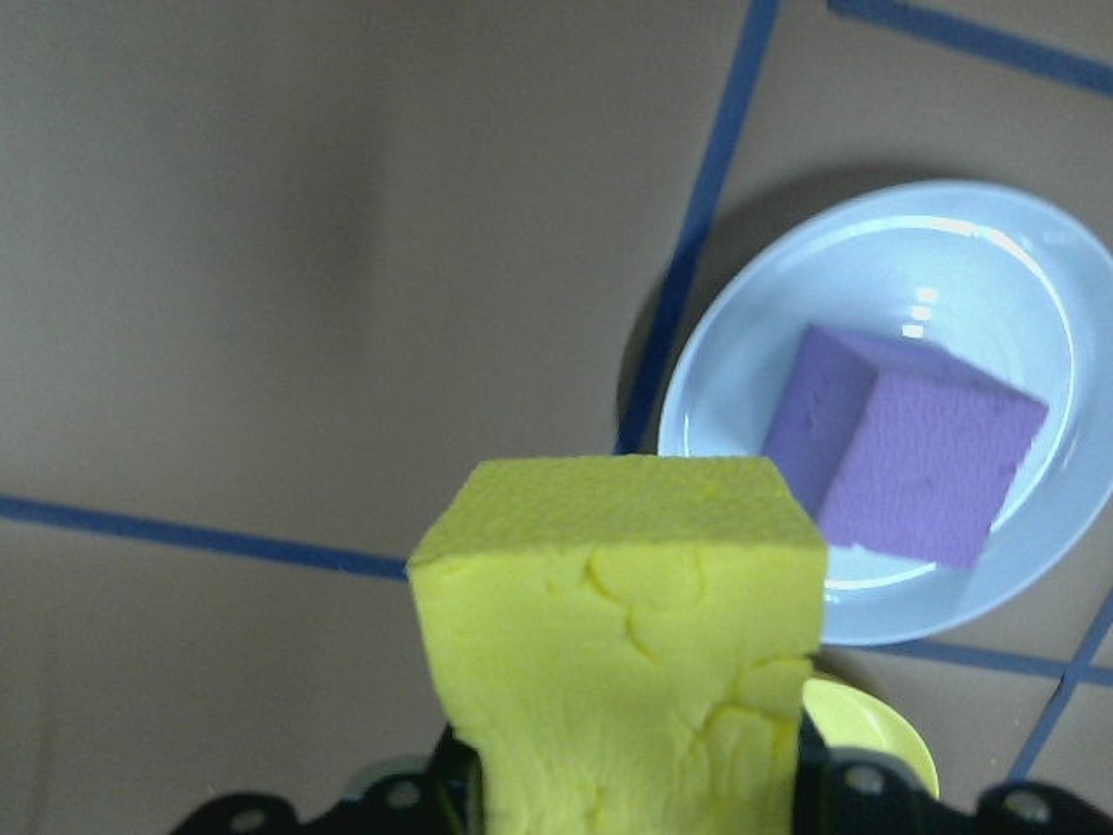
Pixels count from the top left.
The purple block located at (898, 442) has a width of 8 centimetres.
